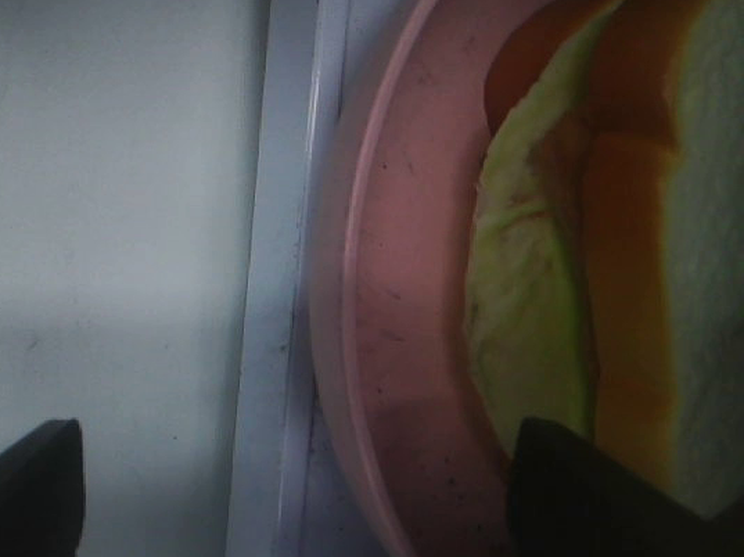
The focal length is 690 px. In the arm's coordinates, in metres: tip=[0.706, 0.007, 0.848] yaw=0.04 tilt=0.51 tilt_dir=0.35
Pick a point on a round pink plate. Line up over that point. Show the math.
Round pink plate: at (421, 459)
Going straight down, the gripper lands at: (138, 338)
Gap right in the image ~ 0.053 m
Gap up in the image ~ -0.023 m
Image right, in the arm's axes = (cos(yaw), sin(yaw)) = (cos(0.04), sin(0.04)) = (0.999, 0.040)
Image up, in the arm's axes = (-sin(yaw), cos(yaw)) = (-0.040, 0.999)
Move = gap right * image right + gap up * image up = 0.053 * (0.999, 0.040) + (-0.023) * (-0.040, 0.999) = (0.054, -0.021) m
New position = tip + move = (0.706, 0.007) + (0.054, -0.021) = (0.760, -0.014) m
Length of the move = sqrt(0.054**2 + (-0.021)**2) = 0.058 m
Lined up before the move (within 0.02 m)? 0.058 >= 0.02, so no
